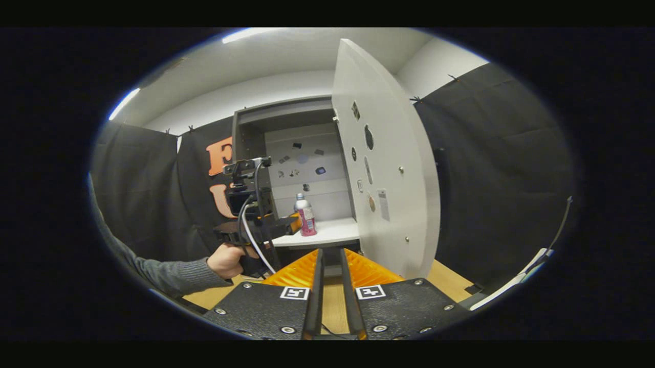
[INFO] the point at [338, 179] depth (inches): 34.1
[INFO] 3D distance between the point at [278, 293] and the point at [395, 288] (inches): 2.6
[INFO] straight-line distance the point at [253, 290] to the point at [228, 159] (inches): 36.4
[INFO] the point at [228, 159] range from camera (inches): 29.3
